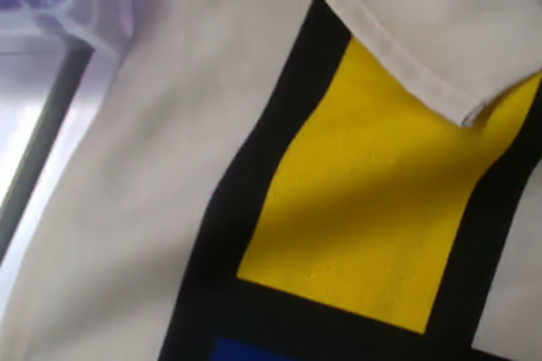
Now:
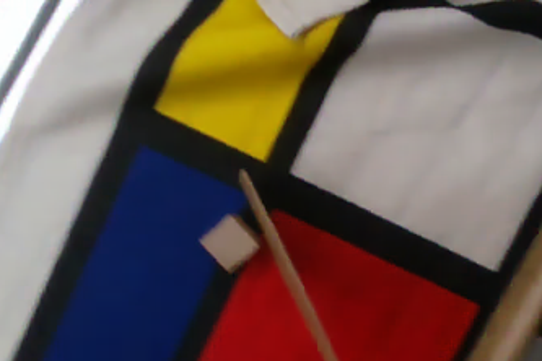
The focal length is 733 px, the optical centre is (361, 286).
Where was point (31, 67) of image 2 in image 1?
[26, 238]
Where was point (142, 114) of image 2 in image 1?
[217, 289]
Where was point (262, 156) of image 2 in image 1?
[419, 326]
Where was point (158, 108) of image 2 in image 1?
[243, 274]
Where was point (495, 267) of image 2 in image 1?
out of view
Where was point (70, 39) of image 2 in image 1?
[86, 185]
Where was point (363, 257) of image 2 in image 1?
out of view
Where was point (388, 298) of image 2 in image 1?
out of view
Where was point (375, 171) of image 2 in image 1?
out of view
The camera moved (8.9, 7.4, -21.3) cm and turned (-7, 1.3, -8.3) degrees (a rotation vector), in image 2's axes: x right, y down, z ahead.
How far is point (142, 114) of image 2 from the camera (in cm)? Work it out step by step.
Match in image 1: (217, 289)
Lens distortion: small
With the camera's turn undone = (217, 289) rotated by (7, -1.3, 8.3) degrees = (206, 177)
Parallax in x = 206 − 142 = 64 px
Pixels from centre = 206 − 361 = -155 px
Depth = (focal length × move right − pixels from centre × move ahead) ÷ parallax = (733 × 8.9 − (-155) × (-21.3)) ÷ 64 = (6523.7 − 3301.5) ÷ 64 = 3222.2 ÷ 64 = 50.3 cm
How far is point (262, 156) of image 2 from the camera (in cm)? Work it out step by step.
Match in image 1: (419, 326)
Lens distortion: small
With the camera's turn undone = (419, 326) rotated by (7, -1.3, 8.3) degrees = (402, 243)
Parallax in x = 402 − 262 = 140 px
Pixels from centre = 402 − 361 = 41 px
Depth = (focal length × move right − pixels from centre × move ahead) ÷ parallax = (733 × 8.9 − 41 × (-21.3)) ÷ 140 = (6523.7 − (-873.3)) ÷ 140 = 7397 ÷ 140 = 52.8 cm
